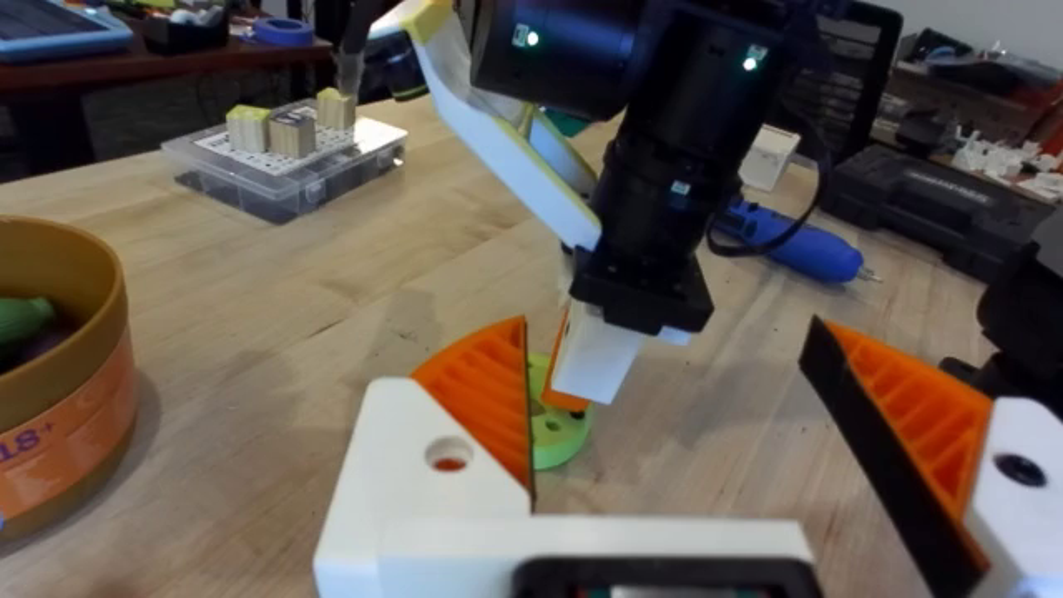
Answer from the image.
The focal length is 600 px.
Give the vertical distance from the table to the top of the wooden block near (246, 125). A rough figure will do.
About 7 centimeters.
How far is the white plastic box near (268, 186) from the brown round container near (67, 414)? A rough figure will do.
About 30 centimeters.
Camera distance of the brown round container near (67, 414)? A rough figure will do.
About 25 centimeters.
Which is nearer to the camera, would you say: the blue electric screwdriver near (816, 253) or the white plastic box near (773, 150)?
The blue electric screwdriver.
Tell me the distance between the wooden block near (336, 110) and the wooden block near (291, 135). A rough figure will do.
About 8 centimeters.
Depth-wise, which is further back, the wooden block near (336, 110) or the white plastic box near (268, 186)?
The wooden block.
